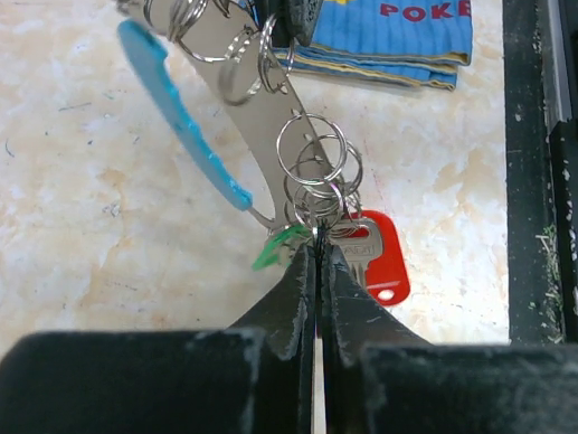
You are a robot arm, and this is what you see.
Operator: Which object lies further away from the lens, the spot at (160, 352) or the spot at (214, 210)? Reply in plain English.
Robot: The spot at (214, 210) is deeper.
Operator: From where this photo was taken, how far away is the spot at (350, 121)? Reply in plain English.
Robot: About 0.329 meters from the camera.
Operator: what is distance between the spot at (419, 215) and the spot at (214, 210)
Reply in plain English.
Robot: About 0.140 meters apart.
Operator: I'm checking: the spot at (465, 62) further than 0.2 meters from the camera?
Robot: Yes
